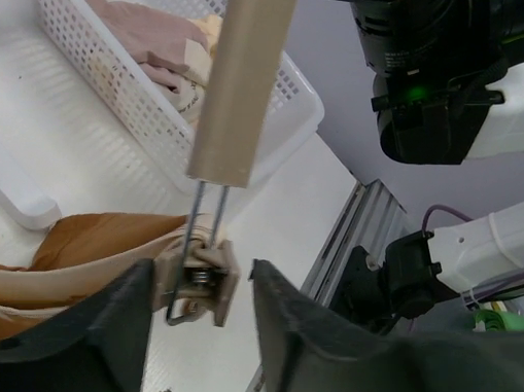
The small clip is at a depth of 0.150 m.
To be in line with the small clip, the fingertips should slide 0.004 m right.
